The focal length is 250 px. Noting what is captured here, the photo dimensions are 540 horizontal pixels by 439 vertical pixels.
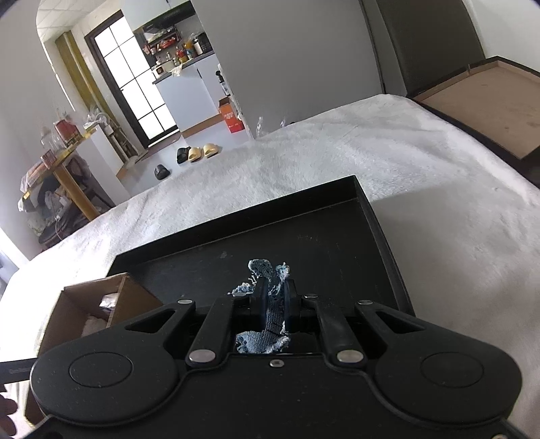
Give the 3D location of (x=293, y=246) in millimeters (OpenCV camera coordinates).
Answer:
(17, 27, 277)

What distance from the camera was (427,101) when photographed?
431mm

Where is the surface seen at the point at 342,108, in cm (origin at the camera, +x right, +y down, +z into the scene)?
(14.8, -26.0, 51.9)

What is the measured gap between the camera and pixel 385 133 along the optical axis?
383 mm

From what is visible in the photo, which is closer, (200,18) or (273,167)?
(273,167)

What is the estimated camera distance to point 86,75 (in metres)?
1.962

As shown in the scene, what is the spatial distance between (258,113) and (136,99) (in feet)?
6.976

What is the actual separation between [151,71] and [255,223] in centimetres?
296.5

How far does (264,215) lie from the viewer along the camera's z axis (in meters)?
0.310

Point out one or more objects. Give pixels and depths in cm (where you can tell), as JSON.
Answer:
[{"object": "brown board", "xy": [489, 101]}, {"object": "cardboard box", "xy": [84, 304], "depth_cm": 23.1}, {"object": "black tray", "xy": [321, 243], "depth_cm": 26.5}, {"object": "frayed blue denim scrap", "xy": [268, 314]}]

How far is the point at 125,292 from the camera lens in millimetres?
186

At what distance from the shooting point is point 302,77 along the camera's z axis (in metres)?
1.236

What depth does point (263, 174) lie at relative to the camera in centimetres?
44.0

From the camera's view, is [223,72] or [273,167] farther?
[223,72]

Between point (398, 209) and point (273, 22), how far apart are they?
128.8cm

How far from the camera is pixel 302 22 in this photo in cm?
102.8

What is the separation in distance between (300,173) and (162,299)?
0.915 feet

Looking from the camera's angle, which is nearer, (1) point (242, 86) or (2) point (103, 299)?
(2) point (103, 299)
